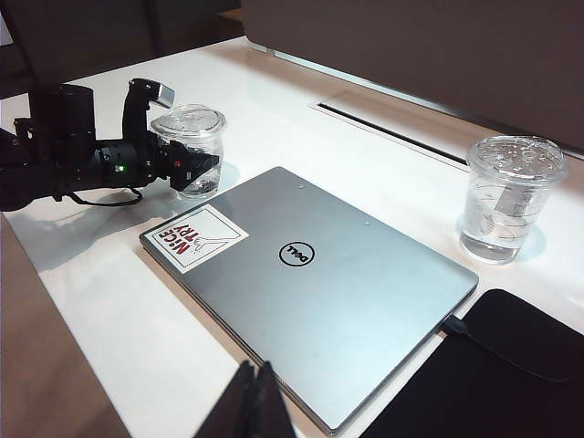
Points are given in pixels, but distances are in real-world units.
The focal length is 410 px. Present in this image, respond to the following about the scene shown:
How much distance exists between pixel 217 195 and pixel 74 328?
0.764 ft

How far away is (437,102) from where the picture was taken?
2.584 ft

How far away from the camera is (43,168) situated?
0.428m

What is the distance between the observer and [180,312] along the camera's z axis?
43.0 cm

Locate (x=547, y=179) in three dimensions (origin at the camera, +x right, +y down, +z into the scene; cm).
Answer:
(23.8, -3.6, 39.6)

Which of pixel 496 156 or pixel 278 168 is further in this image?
pixel 278 168

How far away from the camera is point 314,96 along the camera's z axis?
2.871 ft

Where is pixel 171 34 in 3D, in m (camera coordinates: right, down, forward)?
(-0.844, -1.227, 2.791)

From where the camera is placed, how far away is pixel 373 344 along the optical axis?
0.376 meters

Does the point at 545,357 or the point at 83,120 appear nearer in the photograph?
the point at 545,357

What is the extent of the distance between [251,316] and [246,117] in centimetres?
49.7

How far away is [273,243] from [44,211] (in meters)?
0.338

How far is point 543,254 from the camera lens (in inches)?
19.17

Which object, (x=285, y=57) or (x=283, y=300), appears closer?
(x=283, y=300)

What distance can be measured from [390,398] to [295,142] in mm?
468

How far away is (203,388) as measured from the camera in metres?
0.364

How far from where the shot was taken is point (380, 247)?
0.473m

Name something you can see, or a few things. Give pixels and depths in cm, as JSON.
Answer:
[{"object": "coffee cup", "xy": [209, 144], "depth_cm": 54.5}, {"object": "silver Dell laptop", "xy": [310, 284], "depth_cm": 43.2}]
